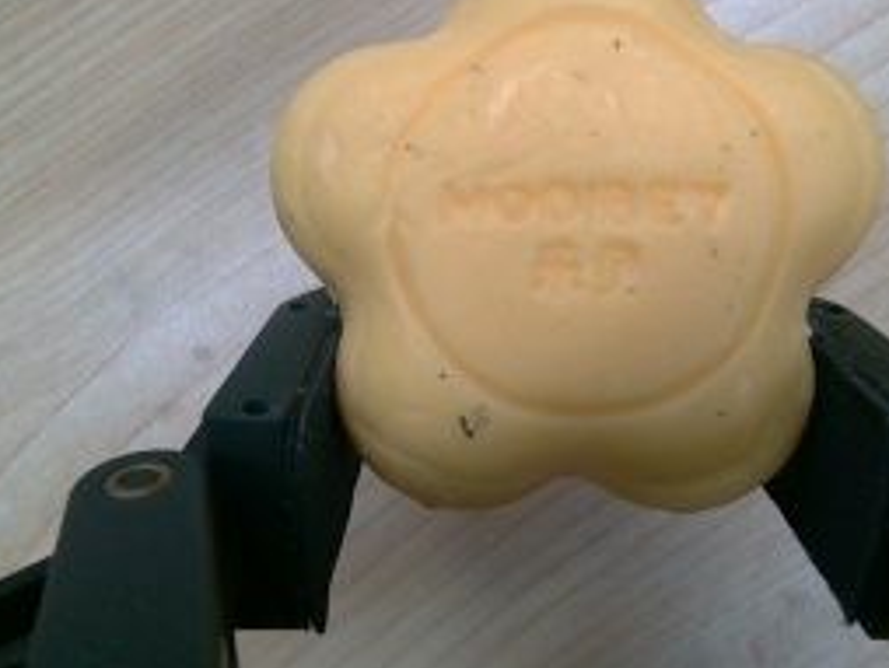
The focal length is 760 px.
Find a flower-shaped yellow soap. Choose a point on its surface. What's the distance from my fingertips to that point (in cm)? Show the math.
Where the fingertips would meet: at (547, 346), depth ≈ 11.2 cm
Flower-shaped yellow soap: at (579, 176), depth ≈ 6.3 cm
Forward = object depth - fingertip depth = 6.3 - 11.2 = -4.9 cm
Right of the fingertips ≈ -0.2 cm
Down from the fingertips ≈ -1.5 cm
Distance = √(forward² + right² + down²) = √((-4.9)² + (-0.2)² + (-1.5)²) = 5.1 cm
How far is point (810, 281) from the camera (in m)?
0.068
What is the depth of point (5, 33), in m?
0.138
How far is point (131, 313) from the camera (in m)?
0.139
